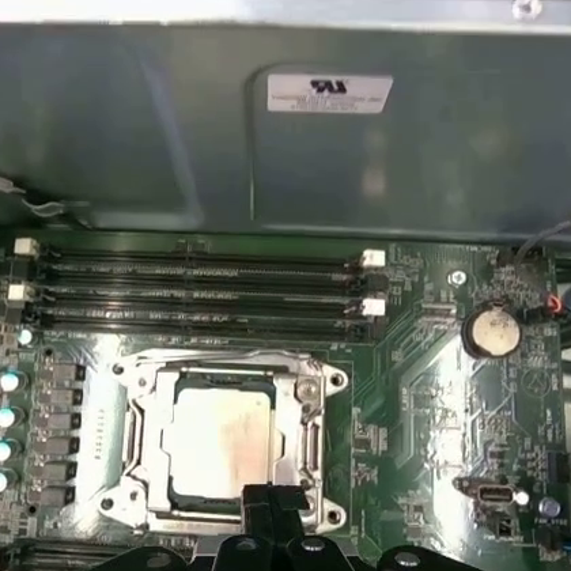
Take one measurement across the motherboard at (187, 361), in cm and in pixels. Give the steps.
Actual size ≈ 13.7 cm
Opposite edges: (187, 235), (187, 552)
Size in the image = 552 − 235 = 317 px
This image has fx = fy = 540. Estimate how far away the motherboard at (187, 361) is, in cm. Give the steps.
Depth = focal length × actual size ÷ size in the image = 540 × 13.7 ÷ 317 = 23.3 cm
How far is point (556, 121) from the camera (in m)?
0.145
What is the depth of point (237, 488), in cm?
21.9
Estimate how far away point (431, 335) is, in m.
0.237
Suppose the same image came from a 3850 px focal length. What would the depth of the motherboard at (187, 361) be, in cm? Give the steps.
Depth = focal length × actual size ÷ size in the image = 3850 × 13.7 ÷ 317 = 166.4 cm
